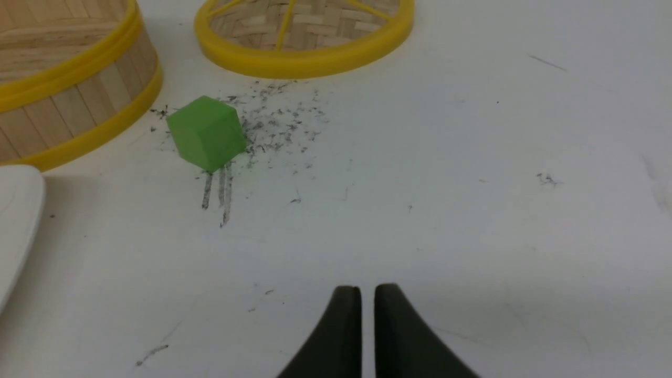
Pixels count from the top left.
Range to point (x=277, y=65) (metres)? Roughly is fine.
0.40 m
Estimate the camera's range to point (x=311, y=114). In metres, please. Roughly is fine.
0.37 m
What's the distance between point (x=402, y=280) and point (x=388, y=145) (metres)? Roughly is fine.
0.12 m
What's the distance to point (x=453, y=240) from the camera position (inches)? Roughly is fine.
11 in
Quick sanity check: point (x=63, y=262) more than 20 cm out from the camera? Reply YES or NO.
YES
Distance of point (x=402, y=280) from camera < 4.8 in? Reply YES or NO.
NO
